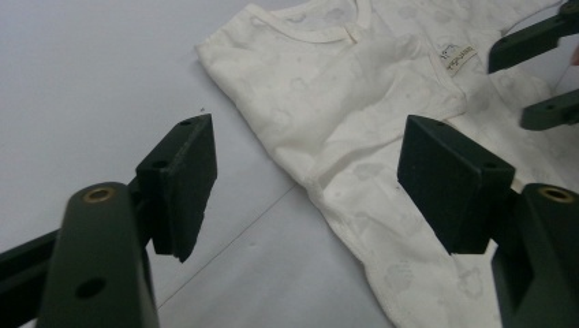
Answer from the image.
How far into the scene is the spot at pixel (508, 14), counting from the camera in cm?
Relative to the camera, the spot at pixel (508, 14) sits at a depth of 30.2 centimetres.

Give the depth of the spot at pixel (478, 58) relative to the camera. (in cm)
In this image, the depth of the spot at pixel (478, 58) is roughly 24.6 centimetres.

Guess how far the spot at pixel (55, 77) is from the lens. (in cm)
The camera sees the spot at pixel (55, 77) at a depth of 17.7 centimetres.

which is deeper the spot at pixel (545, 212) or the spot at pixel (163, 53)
Comparing the spot at pixel (545, 212) with the spot at pixel (163, 53), the object at greater depth is the spot at pixel (163, 53).

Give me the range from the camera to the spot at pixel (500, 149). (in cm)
Judging by eye, the spot at pixel (500, 149) is 20.9 centimetres from the camera.

